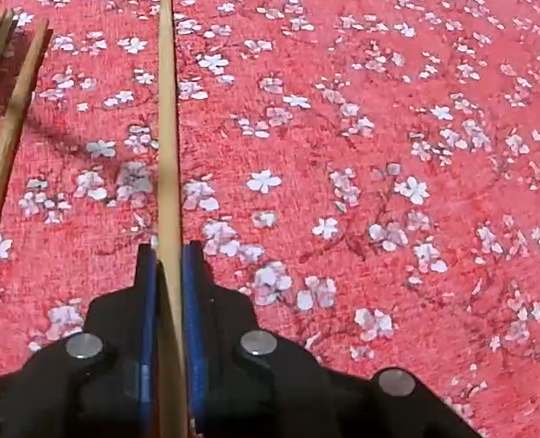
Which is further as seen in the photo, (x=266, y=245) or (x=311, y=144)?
(x=311, y=144)

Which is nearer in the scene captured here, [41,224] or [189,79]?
[41,224]

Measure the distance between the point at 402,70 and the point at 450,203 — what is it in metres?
0.075

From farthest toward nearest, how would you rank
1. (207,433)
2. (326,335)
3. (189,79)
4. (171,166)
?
(189,79), (171,166), (326,335), (207,433)

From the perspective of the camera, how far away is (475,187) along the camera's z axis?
165 millimetres

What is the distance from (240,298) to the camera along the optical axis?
0.324ft

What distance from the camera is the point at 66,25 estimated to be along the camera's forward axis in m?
0.185

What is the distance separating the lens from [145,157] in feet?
0.493

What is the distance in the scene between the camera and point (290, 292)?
5.18 inches

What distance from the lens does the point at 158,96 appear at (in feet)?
0.547

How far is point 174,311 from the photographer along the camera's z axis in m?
0.118

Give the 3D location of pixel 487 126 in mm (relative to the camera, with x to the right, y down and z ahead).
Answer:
(103, -38, 187)

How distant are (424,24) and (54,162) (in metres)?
0.207

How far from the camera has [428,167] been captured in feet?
0.548

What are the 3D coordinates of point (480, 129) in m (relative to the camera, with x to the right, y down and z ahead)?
(0.097, -0.036, 0.185)

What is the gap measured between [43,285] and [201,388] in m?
0.072

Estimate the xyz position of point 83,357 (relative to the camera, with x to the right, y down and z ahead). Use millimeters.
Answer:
(-32, 26, 73)

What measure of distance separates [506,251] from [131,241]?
0.133 metres

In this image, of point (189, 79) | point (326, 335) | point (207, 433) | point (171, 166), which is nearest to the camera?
point (207, 433)

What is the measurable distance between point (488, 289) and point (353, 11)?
0.159m

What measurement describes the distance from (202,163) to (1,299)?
81mm

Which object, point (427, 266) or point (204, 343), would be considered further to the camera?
point (427, 266)

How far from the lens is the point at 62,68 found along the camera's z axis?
0.553ft
